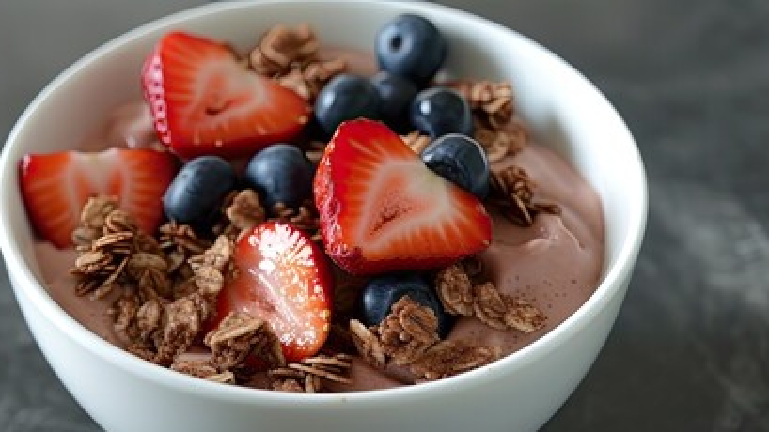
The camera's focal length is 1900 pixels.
In the real world, the longest dimension of the oat granola piece at (486, 301) is about 2 cm.
From where the picture was taken, the strawberry half at (392, 205) is about 36 cm away.
To fit around the strawberry half at (392, 205), the fingers should spread 3 cm.
